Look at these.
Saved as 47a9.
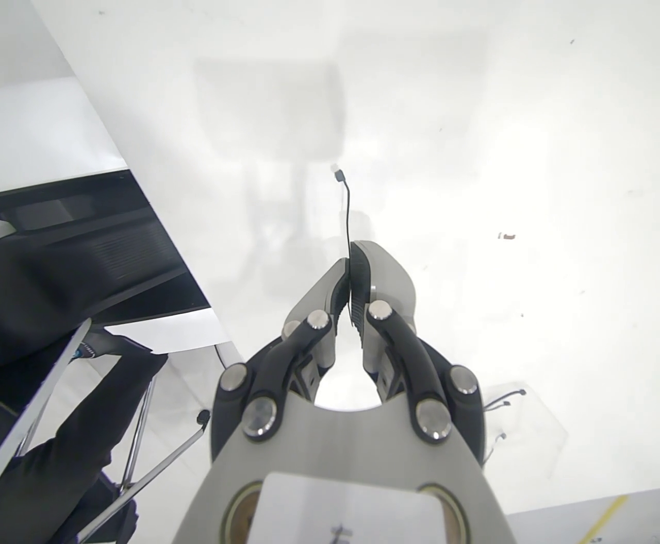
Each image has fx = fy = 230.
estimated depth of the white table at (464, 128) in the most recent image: 12.4cm
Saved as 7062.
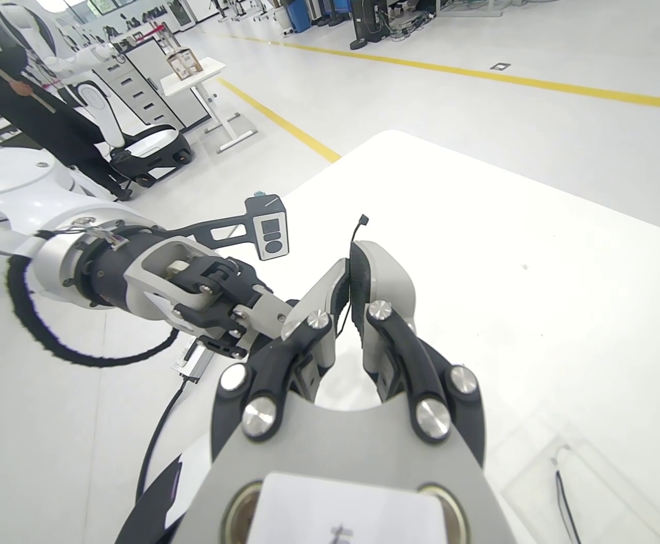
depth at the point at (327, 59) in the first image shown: 10.7cm
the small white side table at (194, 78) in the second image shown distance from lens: 211.4cm
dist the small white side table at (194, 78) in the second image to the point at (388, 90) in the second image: 183.7cm
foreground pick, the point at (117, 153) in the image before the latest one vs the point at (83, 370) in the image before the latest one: The point at (117, 153) in the image before the latest one
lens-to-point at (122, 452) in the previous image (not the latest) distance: 109.0cm
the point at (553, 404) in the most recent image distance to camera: 26.8cm
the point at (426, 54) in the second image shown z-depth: 254.5cm
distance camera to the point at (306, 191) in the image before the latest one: 13.3cm
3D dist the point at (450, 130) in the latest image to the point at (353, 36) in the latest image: 311.5cm
